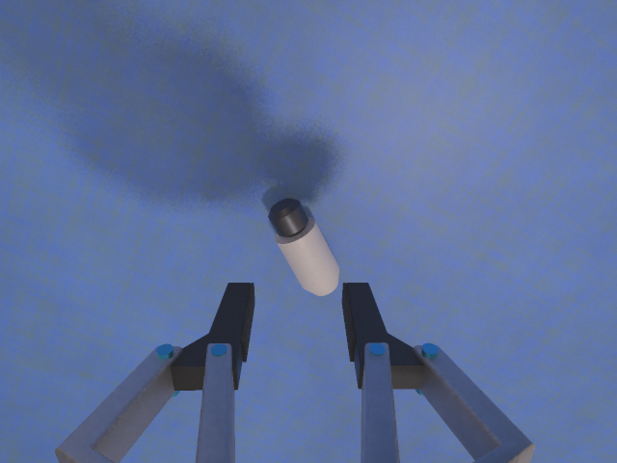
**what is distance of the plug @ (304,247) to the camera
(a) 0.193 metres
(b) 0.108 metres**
a

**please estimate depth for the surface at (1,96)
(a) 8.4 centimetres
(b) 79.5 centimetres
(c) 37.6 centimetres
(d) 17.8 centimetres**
d

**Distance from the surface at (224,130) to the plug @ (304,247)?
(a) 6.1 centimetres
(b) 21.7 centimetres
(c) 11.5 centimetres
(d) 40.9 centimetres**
a

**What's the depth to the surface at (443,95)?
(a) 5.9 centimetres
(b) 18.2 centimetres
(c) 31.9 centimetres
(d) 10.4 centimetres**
b

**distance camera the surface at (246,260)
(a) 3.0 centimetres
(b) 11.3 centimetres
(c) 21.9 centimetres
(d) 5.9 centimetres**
c

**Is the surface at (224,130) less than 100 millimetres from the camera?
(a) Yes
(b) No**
b

